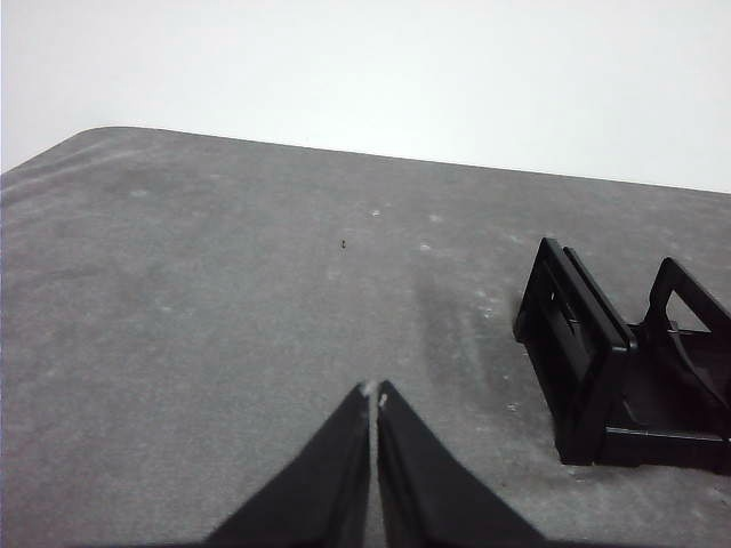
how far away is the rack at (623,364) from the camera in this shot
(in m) 0.245 meters
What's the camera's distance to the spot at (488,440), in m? 0.287 meters
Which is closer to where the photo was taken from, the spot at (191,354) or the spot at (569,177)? The spot at (191,354)
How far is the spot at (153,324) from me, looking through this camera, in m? 0.345 meters
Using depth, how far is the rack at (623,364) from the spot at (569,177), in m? 0.523 meters
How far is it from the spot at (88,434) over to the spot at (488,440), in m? 0.209 meters
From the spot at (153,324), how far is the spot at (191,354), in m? 0.042 meters
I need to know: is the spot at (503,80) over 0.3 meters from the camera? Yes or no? Yes
